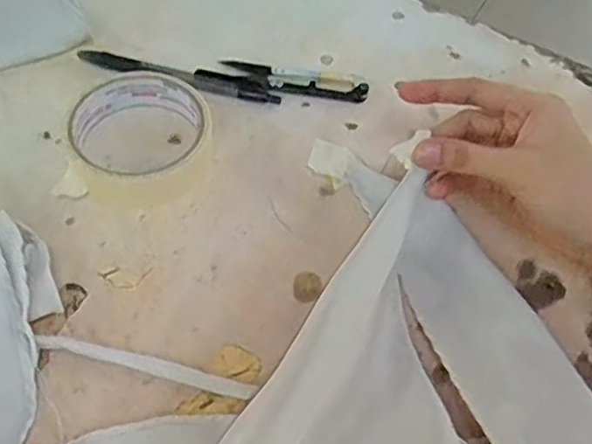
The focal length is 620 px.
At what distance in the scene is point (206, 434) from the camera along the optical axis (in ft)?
0.970

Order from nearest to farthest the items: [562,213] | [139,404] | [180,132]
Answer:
[139,404], [562,213], [180,132]

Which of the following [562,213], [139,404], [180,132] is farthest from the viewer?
[180,132]

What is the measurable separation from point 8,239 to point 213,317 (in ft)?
0.375

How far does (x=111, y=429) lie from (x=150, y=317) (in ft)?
0.200

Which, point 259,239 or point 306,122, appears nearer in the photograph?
point 259,239

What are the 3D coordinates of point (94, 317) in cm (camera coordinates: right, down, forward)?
(-10.6, 5.0, 32.7)

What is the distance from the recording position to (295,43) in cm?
45.2

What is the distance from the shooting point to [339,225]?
370 mm

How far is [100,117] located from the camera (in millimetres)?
395

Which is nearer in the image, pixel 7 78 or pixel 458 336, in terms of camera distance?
pixel 458 336

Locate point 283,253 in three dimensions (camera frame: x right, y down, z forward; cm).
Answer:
(-0.7, 1.8, 35.8)

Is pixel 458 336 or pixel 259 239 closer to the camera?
pixel 458 336

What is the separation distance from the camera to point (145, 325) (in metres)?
0.327

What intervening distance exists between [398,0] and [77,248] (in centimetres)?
31.2

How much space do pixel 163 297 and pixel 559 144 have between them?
0.744 ft

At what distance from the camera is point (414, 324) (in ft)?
1.102

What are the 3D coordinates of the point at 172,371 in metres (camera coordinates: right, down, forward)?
(-0.062, 0.075, 0.313)

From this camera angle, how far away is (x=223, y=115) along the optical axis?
40.8 cm

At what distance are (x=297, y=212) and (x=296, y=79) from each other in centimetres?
10.7

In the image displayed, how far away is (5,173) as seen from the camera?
0.372 metres

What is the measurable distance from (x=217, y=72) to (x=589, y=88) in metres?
0.265

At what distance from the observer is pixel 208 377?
1.025 ft
